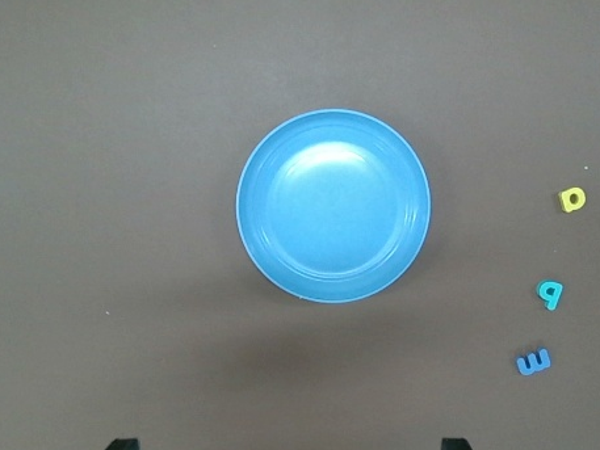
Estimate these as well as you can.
Q: how far away is the blue plate located at (334, 206) from the camera in this shot
A: 53.7 cm
Q: Compute the norm of the vector from point (171, 116) to the blue plate located at (334, 206).
A: 19.0 cm
Q: Checking: how far is point (235, 138) from my camera right now?
A: 53.5 cm
Q: How far back from the lens is point (4, 228)?
A: 54.3 cm
